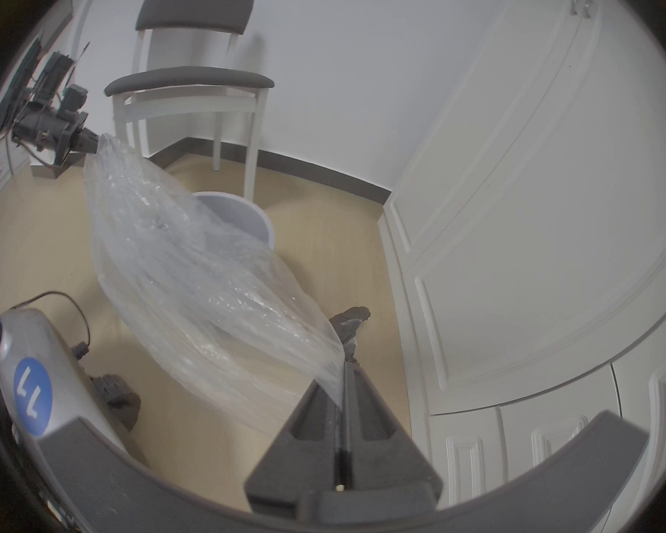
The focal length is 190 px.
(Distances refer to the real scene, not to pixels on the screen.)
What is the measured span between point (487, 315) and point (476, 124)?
0.476 m

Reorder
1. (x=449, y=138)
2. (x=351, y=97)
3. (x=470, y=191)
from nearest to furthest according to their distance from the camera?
(x=470, y=191) → (x=449, y=138) → (x=351, y=97)

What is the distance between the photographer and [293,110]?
2.249ft

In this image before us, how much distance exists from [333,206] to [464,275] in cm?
65.4

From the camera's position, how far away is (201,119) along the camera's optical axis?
0.668 metres

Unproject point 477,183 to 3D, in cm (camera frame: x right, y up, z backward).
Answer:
(32.8, 19.0, -34.5)

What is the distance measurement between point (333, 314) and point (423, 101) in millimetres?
942

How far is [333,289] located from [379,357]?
0.234 meters

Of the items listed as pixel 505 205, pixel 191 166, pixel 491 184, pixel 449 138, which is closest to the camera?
pixel 505 205

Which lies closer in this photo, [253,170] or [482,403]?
[482,403]

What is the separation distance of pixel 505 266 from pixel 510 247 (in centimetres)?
3.4

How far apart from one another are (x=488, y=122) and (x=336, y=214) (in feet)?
2.120

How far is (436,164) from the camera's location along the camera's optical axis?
50.7cm

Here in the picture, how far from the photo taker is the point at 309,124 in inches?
29.07

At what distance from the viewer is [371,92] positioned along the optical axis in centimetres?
62.0

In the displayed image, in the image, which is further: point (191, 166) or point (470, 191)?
point (191, 166)

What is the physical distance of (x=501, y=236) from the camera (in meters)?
0.279

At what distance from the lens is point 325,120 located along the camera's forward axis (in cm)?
72.5

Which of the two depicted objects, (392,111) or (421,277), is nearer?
(421,277)

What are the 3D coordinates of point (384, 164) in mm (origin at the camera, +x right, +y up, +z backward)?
(255, 515, -872)

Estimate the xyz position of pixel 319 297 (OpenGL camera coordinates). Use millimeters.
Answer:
(-37, -88, -535)

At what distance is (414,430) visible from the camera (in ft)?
1.165

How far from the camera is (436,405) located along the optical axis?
0.318 meters
